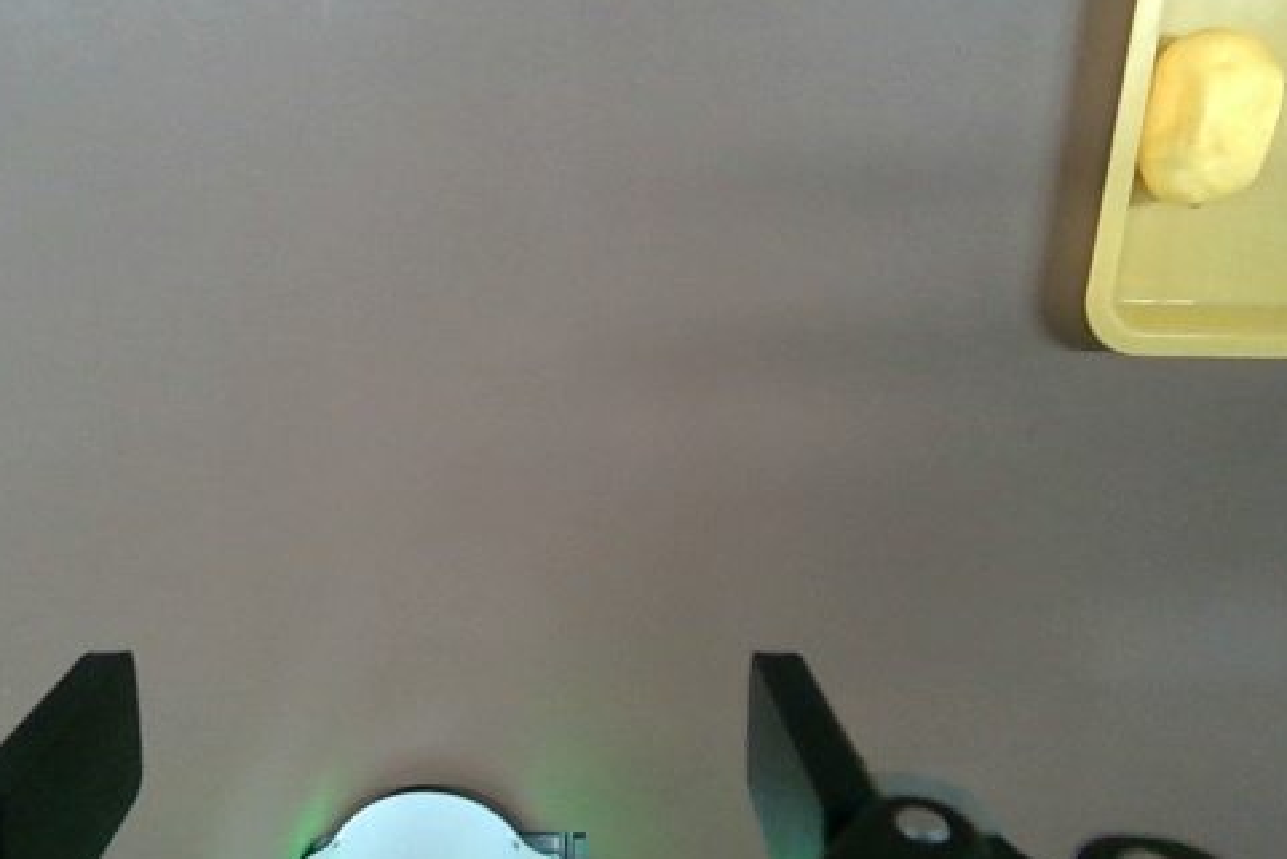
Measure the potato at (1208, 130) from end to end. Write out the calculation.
Physical span ~ 9.0 cm
Edges: (1194, 204), (1228, 31)
Span in pixels = sqrt((1228 - 1194)**2 + (204 - 31)**2) = 176 px
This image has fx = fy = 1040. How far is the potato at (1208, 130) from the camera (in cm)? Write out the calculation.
Depth = focal length * physical span / span in pixels = 1040 * 9.0 / 176 = 53.2 cm
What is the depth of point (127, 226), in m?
0.607
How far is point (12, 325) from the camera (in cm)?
62.5
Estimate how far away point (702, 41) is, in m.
0.571
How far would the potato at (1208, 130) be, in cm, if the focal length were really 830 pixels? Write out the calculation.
Depth = focal length * physical span / span in pixels = 830 * 9.0 / 176 = 42.4 cm
